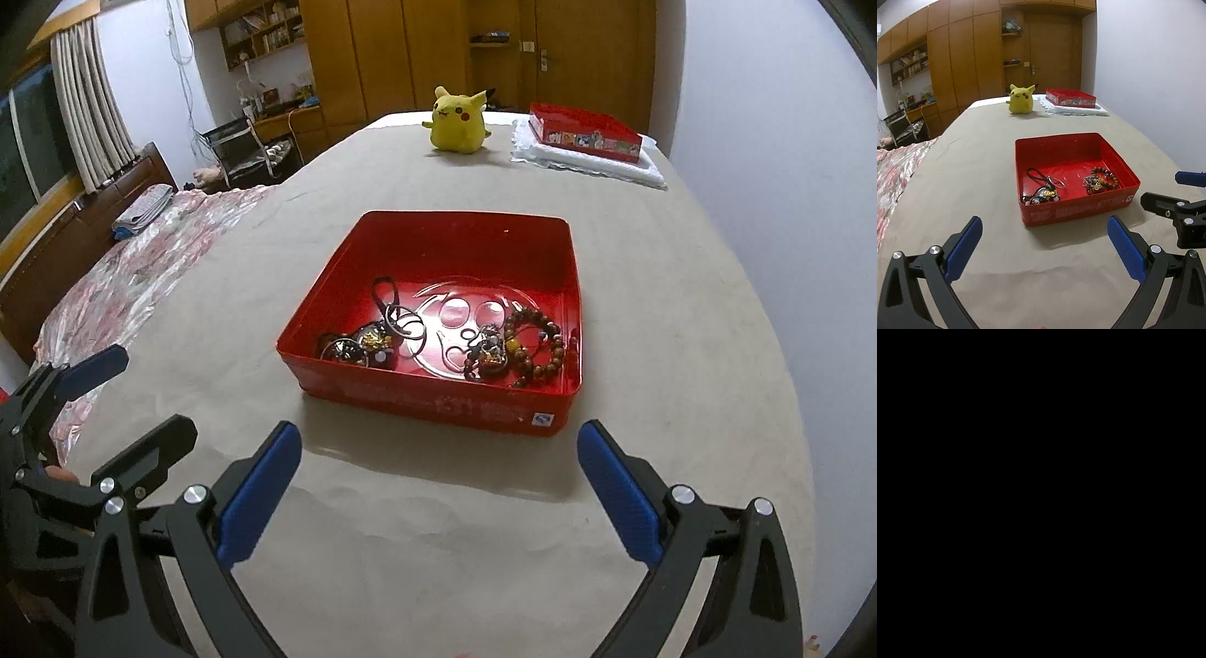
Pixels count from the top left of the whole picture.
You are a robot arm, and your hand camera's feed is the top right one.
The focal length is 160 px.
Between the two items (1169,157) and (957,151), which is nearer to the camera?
(957,151)

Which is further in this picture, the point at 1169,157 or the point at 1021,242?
the point at 1169,157

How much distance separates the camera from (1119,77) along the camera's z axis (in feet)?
4.66

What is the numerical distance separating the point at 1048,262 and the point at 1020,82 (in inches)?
97.15

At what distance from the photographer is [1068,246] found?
0.24 meters

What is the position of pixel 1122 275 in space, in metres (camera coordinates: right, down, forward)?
(0.135, 0.186, 0.185)

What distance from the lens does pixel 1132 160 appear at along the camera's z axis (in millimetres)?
448

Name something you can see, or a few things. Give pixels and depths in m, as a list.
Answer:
- red tin tray (1077, 144): 0.456 m
- yellow plush toy (1020, 100): 0.713 m
- charm (1097, 188): 0.336 m

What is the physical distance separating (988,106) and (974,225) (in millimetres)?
1006

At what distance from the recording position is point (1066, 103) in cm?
78.9

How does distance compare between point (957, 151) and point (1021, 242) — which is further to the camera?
point (957, 151)

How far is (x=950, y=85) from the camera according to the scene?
175.1 centimetres

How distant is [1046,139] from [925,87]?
310.1 cm

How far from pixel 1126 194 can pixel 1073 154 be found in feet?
0.72

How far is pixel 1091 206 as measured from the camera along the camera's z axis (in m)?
0.27

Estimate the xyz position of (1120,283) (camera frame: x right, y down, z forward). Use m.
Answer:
(0.129, 0.195, 0.173)

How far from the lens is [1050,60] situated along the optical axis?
2.28m

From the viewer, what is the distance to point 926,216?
11.22 inches
